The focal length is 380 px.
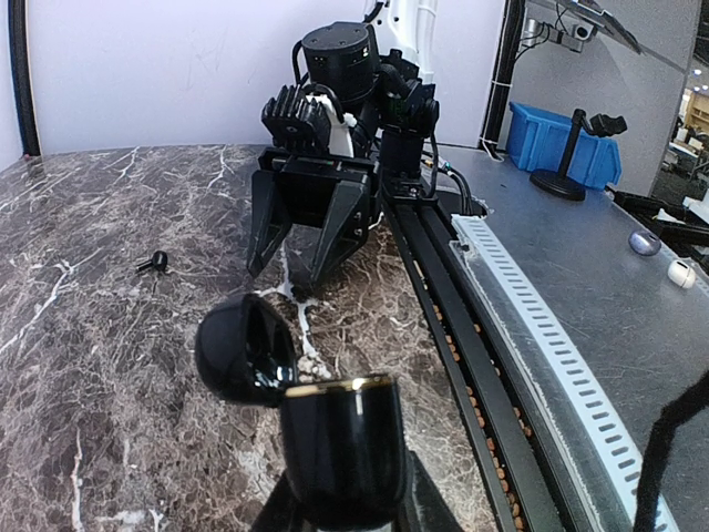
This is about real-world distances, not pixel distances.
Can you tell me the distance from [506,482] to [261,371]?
0.198 meters

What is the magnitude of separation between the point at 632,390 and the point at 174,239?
447mm

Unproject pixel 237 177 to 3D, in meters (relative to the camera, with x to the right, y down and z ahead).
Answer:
(-0.150, -0.125, 0.505)

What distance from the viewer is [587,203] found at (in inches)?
22.89

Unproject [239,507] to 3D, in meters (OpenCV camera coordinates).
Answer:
(-0.054, 0.122, 0.163)

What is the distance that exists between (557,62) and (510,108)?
12.34 inches

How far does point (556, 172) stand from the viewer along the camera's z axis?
0.651 metres

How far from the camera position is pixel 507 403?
0.234m

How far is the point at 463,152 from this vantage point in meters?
0.714

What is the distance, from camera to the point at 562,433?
208 millimetres

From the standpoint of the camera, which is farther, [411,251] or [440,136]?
[440,136]

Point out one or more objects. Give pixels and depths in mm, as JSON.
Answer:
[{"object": "glossy black charging case", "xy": [339, 442], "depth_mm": 58}]

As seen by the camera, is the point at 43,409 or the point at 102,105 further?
the point at 102,105

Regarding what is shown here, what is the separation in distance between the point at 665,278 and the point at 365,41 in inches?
18.85

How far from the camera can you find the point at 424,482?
2.78 inches

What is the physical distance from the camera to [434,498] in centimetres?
6.5

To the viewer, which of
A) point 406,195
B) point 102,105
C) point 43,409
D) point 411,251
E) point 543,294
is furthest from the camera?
point 102,105

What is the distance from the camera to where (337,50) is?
26.7cm
